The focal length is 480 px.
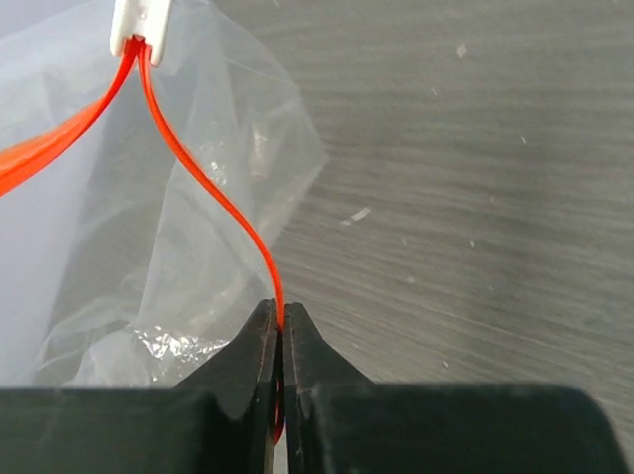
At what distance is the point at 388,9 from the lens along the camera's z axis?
349mm

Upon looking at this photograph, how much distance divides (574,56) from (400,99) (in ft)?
0.338

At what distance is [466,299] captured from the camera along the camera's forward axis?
271 millimetres

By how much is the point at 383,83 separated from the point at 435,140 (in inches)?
2.53

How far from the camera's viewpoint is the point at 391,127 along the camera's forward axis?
0.326 metres

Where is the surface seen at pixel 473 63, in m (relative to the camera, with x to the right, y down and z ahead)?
(0.096, -0.106, 0.299)

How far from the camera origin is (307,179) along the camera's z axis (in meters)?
0.365

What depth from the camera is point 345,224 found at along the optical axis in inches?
13.13

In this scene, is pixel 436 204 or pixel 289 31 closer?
pixel 436 204

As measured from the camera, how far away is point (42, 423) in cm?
3.2

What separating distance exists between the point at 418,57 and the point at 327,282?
0.537ft

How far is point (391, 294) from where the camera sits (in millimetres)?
301

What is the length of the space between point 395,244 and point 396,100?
100 millimetres

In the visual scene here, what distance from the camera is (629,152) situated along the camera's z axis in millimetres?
238

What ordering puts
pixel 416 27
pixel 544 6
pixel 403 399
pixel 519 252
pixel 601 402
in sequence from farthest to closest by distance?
pixel 416 27 > pixel 544 6 > pixel 519 252 > pixel 601 402 > pixel 403 399

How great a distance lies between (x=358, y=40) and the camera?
361mm

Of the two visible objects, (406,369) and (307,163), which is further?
(307,163)

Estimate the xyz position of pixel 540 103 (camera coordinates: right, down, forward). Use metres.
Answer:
(0.122, -0.073, 0.269)

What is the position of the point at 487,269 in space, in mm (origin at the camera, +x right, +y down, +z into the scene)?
(94, 18, 268)

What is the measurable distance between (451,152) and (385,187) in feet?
0.154

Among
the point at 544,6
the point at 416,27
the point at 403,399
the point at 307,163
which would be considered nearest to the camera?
the point at 403,399

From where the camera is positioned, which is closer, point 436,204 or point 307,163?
point 436,204

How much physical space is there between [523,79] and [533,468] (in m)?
0.287
